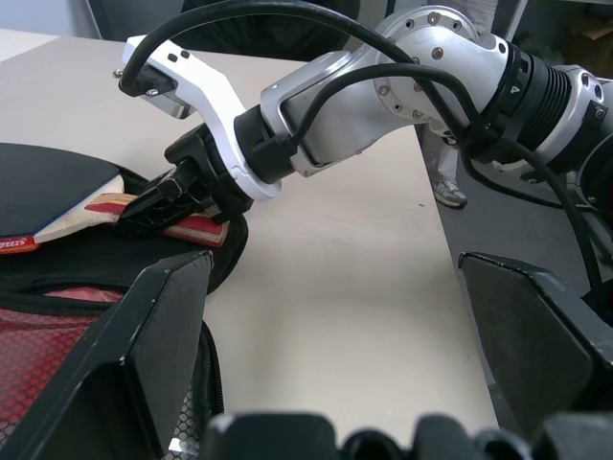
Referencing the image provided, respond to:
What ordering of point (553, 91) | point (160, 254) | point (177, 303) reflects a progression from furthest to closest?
point (160, 254), point (553, 91), point (177, 303)

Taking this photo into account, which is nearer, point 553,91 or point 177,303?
point 177,303

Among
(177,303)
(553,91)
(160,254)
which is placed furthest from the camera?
(160,254)

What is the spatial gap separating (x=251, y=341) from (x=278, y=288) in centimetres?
4.5

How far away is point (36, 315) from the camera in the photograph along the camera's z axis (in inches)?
8.07

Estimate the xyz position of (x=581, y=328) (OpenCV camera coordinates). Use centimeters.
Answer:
(4.7, 1.6, 6.2)

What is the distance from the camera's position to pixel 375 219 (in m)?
0.332

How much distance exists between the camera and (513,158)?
0.222 meters

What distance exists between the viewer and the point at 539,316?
0.229 feet

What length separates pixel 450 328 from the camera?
9.86 inches

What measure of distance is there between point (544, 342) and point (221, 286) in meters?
0.222

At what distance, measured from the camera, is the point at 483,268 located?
93 millimetres

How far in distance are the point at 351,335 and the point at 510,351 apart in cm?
16.8

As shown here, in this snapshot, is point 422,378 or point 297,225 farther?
point 297,225

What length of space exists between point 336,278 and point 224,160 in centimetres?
11.7

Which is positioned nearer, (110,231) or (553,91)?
(553,91)

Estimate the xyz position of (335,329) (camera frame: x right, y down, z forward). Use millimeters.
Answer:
(20, 63, 245)

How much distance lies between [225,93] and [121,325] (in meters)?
0.191

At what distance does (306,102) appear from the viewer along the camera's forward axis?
20.4cm

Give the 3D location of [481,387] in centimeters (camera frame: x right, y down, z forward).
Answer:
(10.6, 9.3, 22.4)

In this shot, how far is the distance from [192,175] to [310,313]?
0.117m

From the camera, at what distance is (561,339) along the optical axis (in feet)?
0.211

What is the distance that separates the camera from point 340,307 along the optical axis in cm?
25.8
